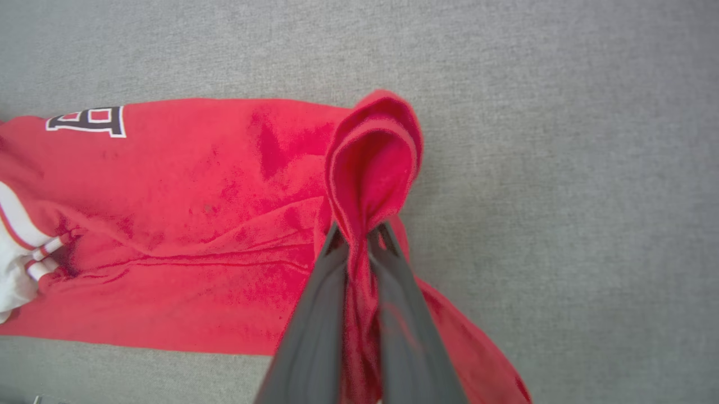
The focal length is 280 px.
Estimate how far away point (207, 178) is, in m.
0.158
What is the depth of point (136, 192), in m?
0.170
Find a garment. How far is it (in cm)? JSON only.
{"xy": [188, 192], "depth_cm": 16.1}
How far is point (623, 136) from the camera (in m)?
0.127
